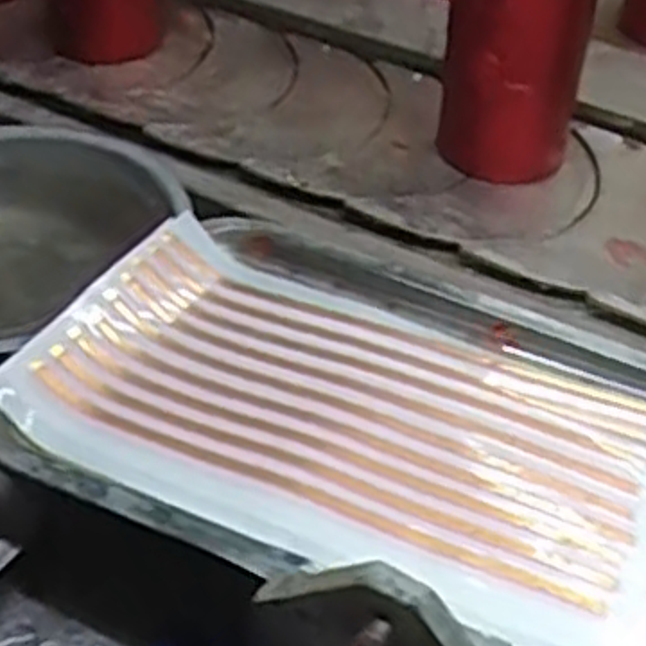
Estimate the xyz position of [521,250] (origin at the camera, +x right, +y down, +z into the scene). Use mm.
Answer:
(115, -42, 608)

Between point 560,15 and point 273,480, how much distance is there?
337 mm

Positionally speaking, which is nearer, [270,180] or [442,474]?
[442,474]

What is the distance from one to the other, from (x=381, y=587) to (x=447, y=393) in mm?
199

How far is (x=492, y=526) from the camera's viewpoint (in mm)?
426

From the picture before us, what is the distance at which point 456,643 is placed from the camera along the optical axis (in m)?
0.307

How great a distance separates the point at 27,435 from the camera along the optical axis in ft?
1.442

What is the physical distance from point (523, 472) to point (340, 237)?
0.189m

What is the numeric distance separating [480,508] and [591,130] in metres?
0.358

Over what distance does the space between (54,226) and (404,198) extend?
216mm

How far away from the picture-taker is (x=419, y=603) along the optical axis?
1.001 ft

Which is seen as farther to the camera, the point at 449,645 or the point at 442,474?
the point at 442,474

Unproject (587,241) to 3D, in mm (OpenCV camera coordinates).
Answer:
(156, -48, 614)

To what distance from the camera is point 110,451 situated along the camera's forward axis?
0.438 metres

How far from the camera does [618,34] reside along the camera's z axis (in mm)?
825

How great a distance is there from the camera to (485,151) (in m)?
0.651

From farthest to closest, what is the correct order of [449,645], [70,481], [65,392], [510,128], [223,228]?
[510,128] > [223,228] > [65,392] > [70,481] > [449,645]

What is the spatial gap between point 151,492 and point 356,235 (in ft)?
0.739

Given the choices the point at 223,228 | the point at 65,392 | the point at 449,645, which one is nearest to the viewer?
the point at 449,645

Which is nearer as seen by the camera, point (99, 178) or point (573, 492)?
point (573, 492)

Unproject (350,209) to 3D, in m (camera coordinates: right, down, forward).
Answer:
(0.017, -0.068, 0.623)

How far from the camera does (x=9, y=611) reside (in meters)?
0.457

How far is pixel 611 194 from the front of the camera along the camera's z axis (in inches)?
25.57
